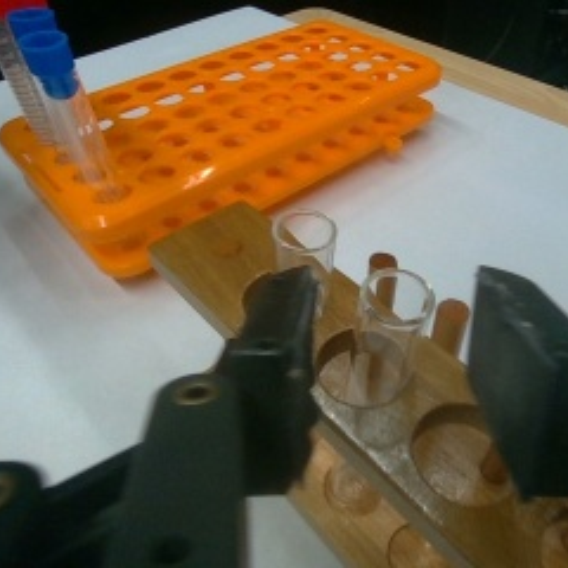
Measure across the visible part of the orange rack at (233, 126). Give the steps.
Actual span ~ 23.7 cm
Opposite edges: (48, 205), (439, 75)
Span in pixels = sqrt((439 - 48)**2 + (205 - 75)**2) = 412 px
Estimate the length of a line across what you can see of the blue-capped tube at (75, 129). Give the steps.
Actual span ~ 7.0 cm
Opposite edges: (39, 32), (102, 200)
Span in pixels = sqrt((102 - 39)**2 + (200 - 32)**2) = 179 px
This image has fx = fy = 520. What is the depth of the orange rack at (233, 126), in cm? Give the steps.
Distance = focal length * actual span / span in pixels = 520 * 23.7 / 412 = 29.9 cm
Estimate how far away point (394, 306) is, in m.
0.091
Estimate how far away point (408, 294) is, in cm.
8.9
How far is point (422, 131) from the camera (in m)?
0.365
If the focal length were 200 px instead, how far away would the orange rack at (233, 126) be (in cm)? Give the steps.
Distance = focal length * actual span / span in pixels = 200 * 23.7 / 412 = 11.5 cm
